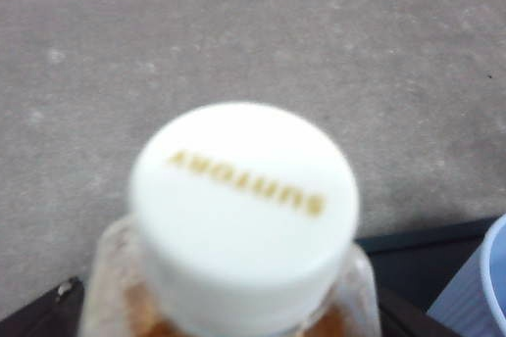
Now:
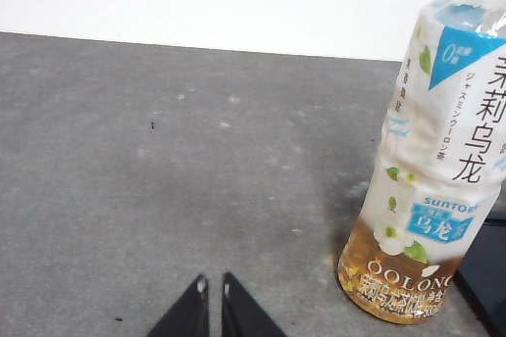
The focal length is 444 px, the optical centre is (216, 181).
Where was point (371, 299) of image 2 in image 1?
out of view
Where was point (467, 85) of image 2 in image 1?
out of view
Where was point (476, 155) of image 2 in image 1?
out of view
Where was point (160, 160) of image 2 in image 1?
out of view
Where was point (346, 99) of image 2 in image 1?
[219, 27]
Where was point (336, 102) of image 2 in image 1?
[205, 35]
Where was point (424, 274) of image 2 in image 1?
out of view
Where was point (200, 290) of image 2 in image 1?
on the gripper
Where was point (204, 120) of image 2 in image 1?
[8, 114]
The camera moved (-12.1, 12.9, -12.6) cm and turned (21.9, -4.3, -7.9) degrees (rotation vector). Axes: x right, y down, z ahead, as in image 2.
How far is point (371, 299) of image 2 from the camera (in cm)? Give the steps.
Same point in image 1: out of view, so can't triangulate
Depth by eye ≈ 25.8 cm
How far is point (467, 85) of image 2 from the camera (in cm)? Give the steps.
Same point in image 1: out of view, so can't triangulate
Depth by eye ≈ 18.4 cm
